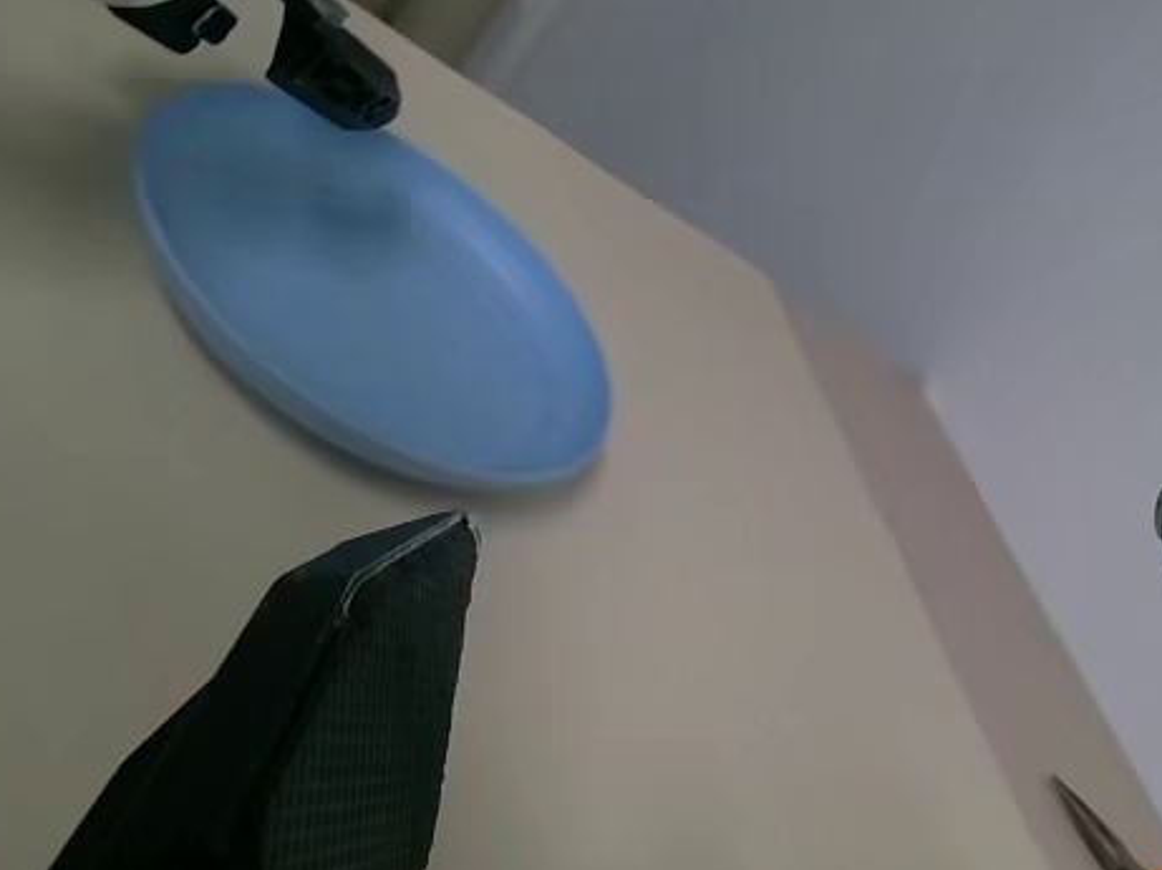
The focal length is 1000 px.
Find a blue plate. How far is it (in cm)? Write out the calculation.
Position in the image: (361, 291)
Edges: (143, 143), (600, 448)
Apparent size = √((600 − 143)² + (448 − 143)²) = 549 px
Physical size ≈ 18.6 cm
Distance from the camera = focal length × physical size ÷ apparent size = 1000 × 18.6 ÷ 549 = 33.9 cm
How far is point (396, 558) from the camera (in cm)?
8.2
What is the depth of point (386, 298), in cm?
37.3
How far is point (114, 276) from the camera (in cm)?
28.6
